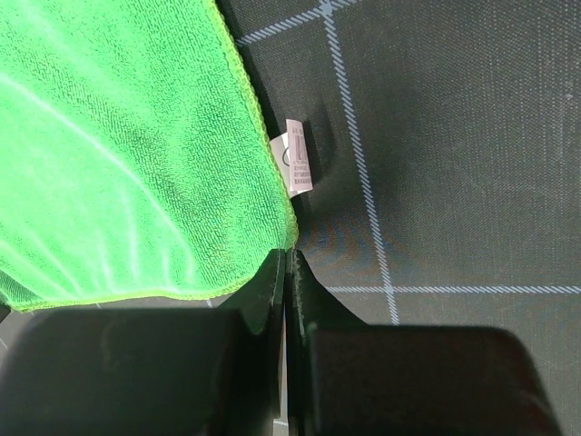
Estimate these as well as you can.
what depth is the spot at pixel (350, 299) at
Measure in meters. -> Estimated at 0.162 m.
what depth is the spot at pixel (275, 220) at
Measure in meters. -> Estimated at 0.152 m.
what depth is the spot at pixel (258, 232) at
Measure in meters. -> Estimated at 0.158 m.
what depth is the spot at pixel (338, 247) at
Measure in meters. -> Estimated at 0.152 m.
what depth is the spot at pixel (317, 91) at
Measure in meters. -> Estimated at 0.126 m.
